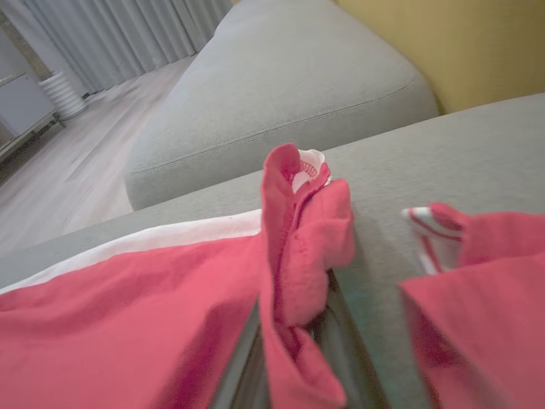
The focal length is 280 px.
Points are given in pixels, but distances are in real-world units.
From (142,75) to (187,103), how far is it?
3.259 metres

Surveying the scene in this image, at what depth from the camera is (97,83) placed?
3.405 metres

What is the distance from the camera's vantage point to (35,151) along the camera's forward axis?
237.0cm

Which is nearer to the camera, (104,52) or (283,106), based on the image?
(283,106)

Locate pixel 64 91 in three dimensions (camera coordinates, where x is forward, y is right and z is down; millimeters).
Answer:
(2758, -1896, -1032)

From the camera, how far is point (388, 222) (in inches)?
6.79

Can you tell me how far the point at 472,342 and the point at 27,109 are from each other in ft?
9.960

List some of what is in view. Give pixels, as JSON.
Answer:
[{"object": "red cloth", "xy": [297, 255]}]

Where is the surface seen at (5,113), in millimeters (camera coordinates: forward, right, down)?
(2133, -1895, -647)

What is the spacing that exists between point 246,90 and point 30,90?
2706 millimetres

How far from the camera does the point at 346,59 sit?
0.499 metres

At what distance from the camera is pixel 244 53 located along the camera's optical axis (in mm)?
728

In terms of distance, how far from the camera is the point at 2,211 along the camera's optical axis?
163.6cm

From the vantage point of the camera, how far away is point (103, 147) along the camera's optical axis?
1.831m

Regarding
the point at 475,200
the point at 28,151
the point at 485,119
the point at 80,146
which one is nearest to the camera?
the point at 475,200

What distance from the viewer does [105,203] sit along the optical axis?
123.7 centimetres

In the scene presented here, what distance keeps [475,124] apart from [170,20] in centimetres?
354.3

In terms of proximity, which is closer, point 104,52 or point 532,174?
point 532,174
